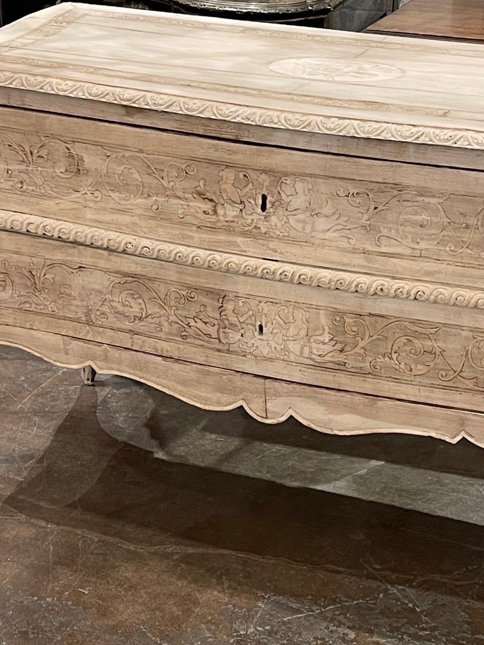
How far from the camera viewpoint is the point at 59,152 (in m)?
2.37

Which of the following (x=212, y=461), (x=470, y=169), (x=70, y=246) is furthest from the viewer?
(x=212, y=461)

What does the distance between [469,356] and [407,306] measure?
0.46 feet

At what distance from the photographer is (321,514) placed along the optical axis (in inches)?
107

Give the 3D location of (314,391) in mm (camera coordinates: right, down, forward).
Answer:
(133, 127, 2315)

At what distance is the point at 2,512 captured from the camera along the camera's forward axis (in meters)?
2.75

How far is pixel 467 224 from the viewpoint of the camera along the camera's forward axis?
209 centimetres

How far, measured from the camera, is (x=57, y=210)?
2.42 metres

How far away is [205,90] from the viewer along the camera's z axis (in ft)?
7.30

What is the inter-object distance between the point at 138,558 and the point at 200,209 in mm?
754

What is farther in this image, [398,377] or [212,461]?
[212,461]

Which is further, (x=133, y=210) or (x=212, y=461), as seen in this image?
(x=212, y=461)

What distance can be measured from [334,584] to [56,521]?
622mm

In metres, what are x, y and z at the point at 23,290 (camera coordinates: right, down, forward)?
(-0.43, -0.06, 2.53)

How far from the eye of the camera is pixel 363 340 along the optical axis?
87.9 inches

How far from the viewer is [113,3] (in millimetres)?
3572

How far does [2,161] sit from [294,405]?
2.36 ft

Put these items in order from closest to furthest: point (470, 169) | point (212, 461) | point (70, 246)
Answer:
point (470, 169)
point (70, 246)
point (212, 461)

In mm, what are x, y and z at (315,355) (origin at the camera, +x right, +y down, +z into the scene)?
(133, 60, 2281)

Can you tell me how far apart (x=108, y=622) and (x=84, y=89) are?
98 centimetres

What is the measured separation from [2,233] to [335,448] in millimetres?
986

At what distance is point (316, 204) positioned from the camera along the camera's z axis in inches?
85.7
